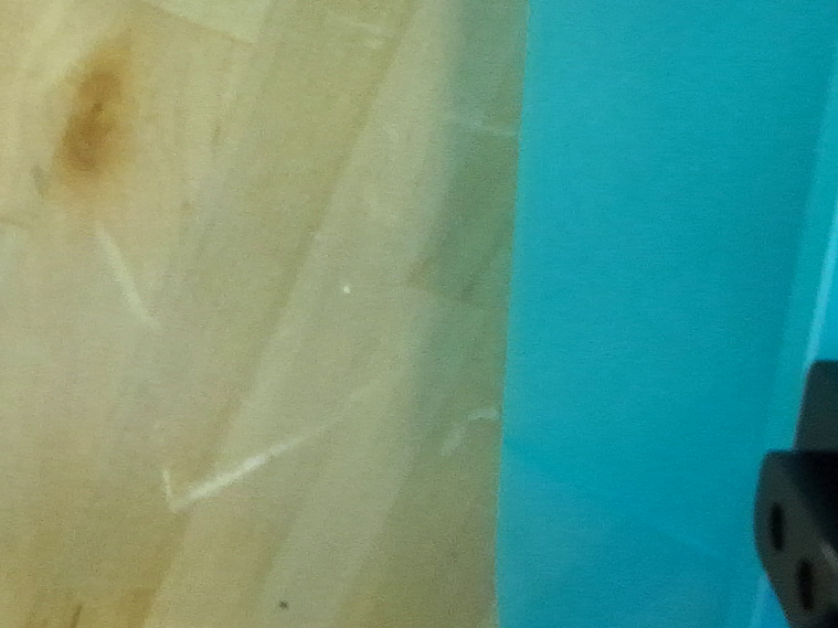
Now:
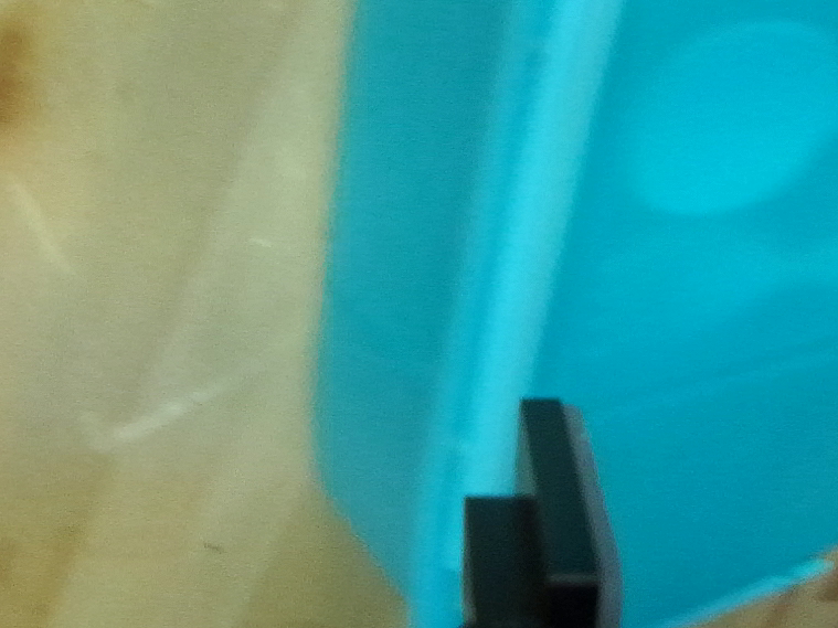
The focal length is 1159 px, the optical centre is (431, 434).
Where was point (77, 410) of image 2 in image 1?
[154, 467]
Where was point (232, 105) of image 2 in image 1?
[325, 146]
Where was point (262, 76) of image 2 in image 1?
[356, 115]
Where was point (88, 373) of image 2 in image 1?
[167, 428]
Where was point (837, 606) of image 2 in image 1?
out of view
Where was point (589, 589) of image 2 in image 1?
on the gripper
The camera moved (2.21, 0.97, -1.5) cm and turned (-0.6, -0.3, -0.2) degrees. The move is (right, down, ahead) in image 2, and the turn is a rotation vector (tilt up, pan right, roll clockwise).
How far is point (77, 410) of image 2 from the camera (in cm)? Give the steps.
Match in image 1: (154, 467)
Lens distortion: small
Corrected for the turn = (154, 467) rotated by (0.6, 0.3, 0.2) degrees = (160, 454)
Parallax in x = 160 - 77 = 83 px
Pixels from centre = 160 - 431 = -271 px
Depth = (focal length * move right - pixels from centre * move ahead) / parallax = (1159 * 2.21 - (-271) * (-1.5)) / 83 = (2561.39 - 406.5) / 83 = 2154.89 / 83 = 26.0 cm
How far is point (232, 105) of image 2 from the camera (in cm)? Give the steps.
Match in image 1: (325, 146)
Lens distortion: small
Corrected for the turn = (325, 146) rotated by (0.6, 0.3, 0.2) degrees = (332, 133)
Parallax in x = 332 - 232 = 100 px
Pixels from centre = 332 - 431 = -99 px
Depth = (focal length * move right - pixels from centre * move ahead) / parallax = (1159 * 2.21 - (-99) * (-1.5)) / 100 = (2561.39 - 148.5) / 100 = 2412.89 / 100 = 24.1 cm
